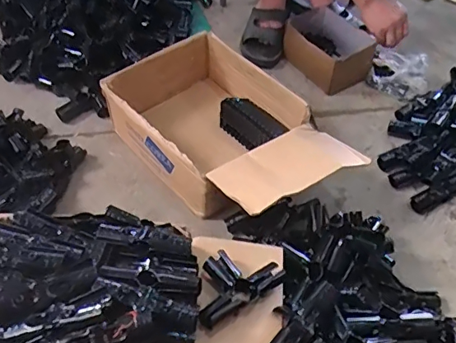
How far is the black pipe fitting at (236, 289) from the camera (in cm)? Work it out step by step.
Opposite edges: (200, 323), (284, 270)
True size ~ 13.6 cm
Size in pixels = sqrt((284 - 200)**2 + (323 - 270)**2) = 99 px
Focal length ~ 480 px
Distance = focal length * true size / size in pixels = 480 * 13.6 / 99 = 65.9 cm
